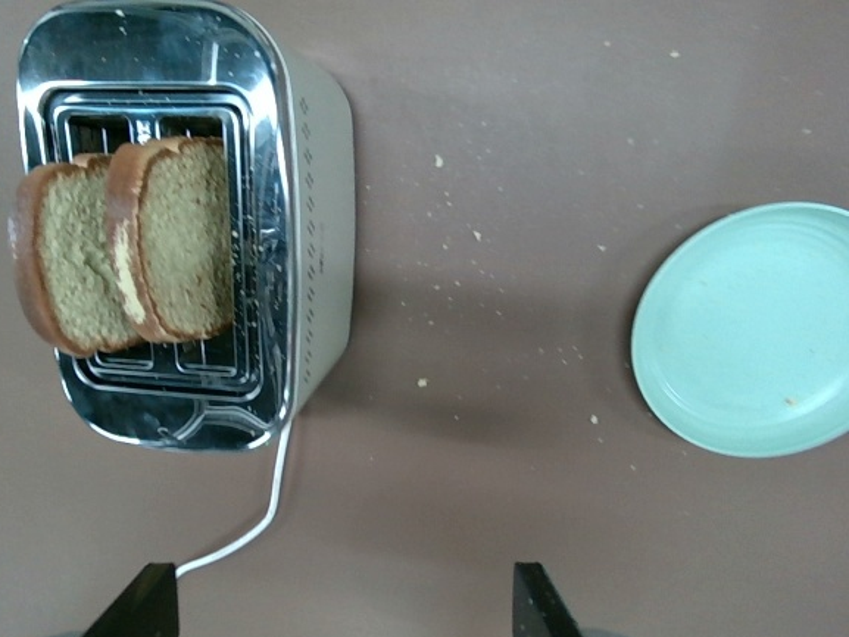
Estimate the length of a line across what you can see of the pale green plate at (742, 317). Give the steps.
Actual span ≈ 19.6 cm
Opposite edges: (740, 212), (740, 455)
Span in pixels = 455 − 212 = 243 px
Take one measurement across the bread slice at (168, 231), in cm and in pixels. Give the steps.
Actual span ≈ 10.0 cm
Opposite edges: (163, 139), (176, 341)
Span in pixels = √((176 − 163)² + (341 − 139)²) = 202 px
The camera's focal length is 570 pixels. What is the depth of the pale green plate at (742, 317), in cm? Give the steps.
Depth = focal length × actual span / span in pixels = 570 × 19.6 / 243 = 46.0 cm
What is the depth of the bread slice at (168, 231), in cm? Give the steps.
Depth = focal length × actual span / span in pixels = 570 × 10.0 / 202 = 28.2 cm
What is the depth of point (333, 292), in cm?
40.5
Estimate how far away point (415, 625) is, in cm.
58.6
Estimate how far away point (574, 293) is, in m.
0.46
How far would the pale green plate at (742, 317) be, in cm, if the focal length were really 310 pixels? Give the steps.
Depth = focal length × actual span / span in pixels = 310 × 19.6 / 243 = 25.0 cm
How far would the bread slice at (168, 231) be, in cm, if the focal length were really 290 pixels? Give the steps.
Depth = focal length × actual span / span in pixels = 290 × 10.0 / 202 = 14.4 cm
